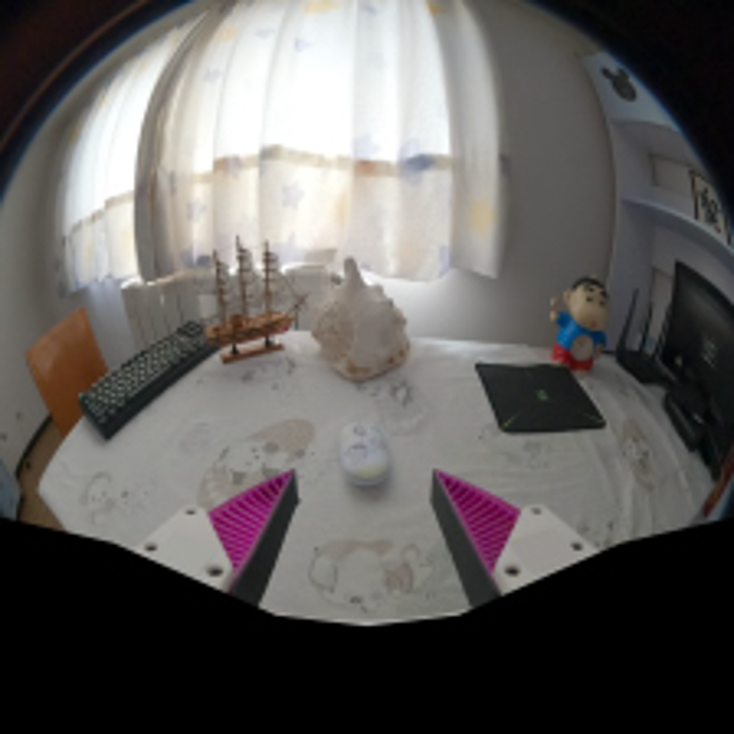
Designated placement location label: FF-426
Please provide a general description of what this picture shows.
The picture shows a wide-angle view of a cloth-covered table near a curtained window, holding several items such as a keyboard and a large seashell, with two gripper fingers in the foreground.
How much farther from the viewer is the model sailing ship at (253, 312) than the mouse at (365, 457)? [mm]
The model sailing ship at (253, 312) sits 196 mm further back.
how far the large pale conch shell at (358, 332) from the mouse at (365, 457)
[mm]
It's about 229 mm.
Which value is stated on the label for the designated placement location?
FF-426
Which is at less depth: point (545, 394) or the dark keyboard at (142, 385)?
the dark keyboard at (142, 385)
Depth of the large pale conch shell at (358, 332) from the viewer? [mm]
It's 482 mm away.
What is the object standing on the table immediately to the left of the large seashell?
It is a model sailing ship.
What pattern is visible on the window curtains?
The curtains bear a pattern of scattered stars.
